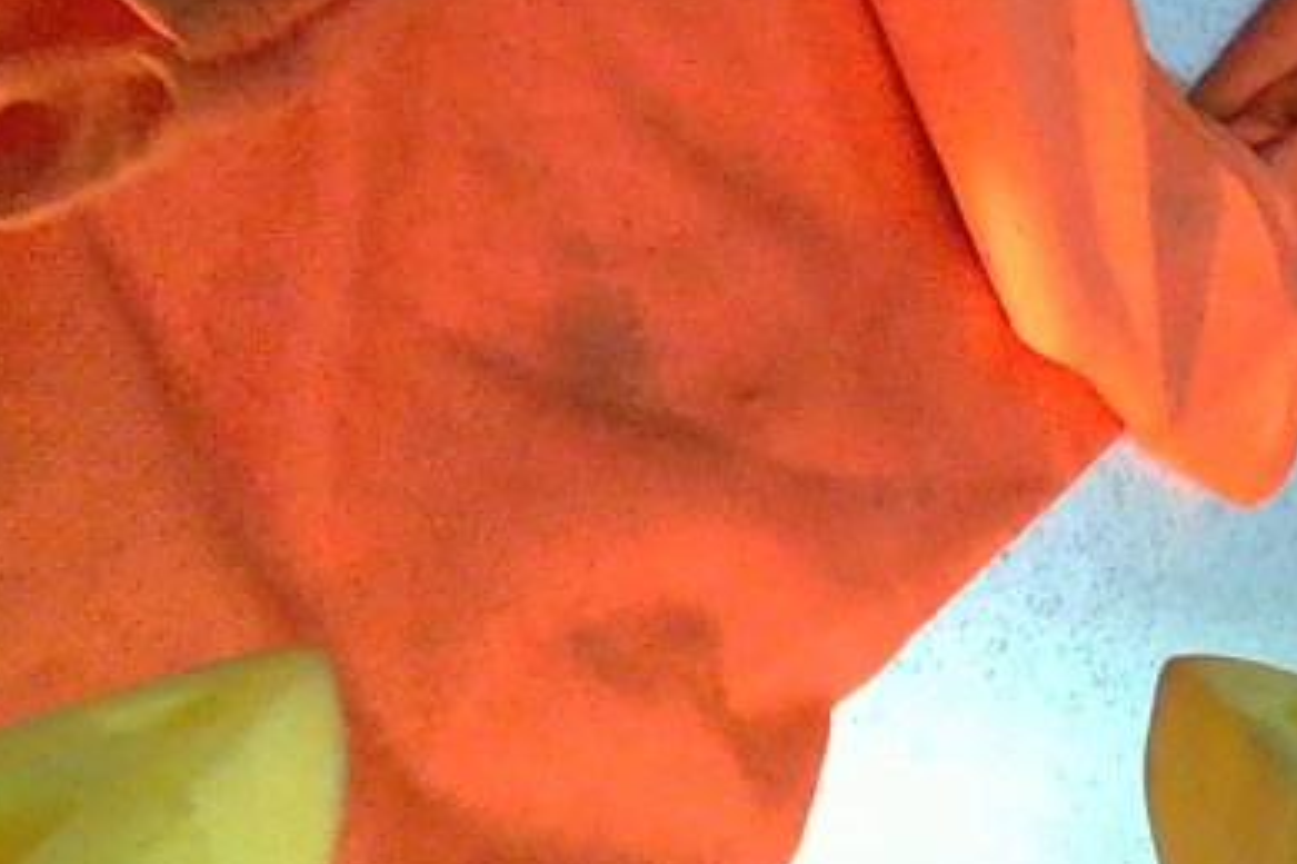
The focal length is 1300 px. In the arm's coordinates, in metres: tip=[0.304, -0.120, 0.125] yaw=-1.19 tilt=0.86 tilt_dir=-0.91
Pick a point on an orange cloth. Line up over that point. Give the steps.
Orange cloth: pixel (571, 195)
Where the gripper would land: (123, 374)
Gap right in the image ≈ 0.076 m
Gap up in the image ≈ 0.009 m
Image right, in the arm's axes = (cos(yaw), sin(yaw)) = (cos(-1.19), sin(-1.19)) = (0.372, -0.928)
Image up, in the arm's axes = (-sin(yaw), cos(yaw)) = (0.928, 0.372)
Move = gap right · image right + gap up · image up = 0.076 · (0.372, -0.928) + 0.009 · (0.928, 0.372) = (0.037, -0.067) m
New position = tip + move = (0.304, -0.120) + (0.037, -0.067) = (0.341, -0.187) m
Length of the move = √(0.037² + (-0.067)²) = 0.077 m
Already lined up (within 0.02 m)? 0.077 ≥ 0.02, so no
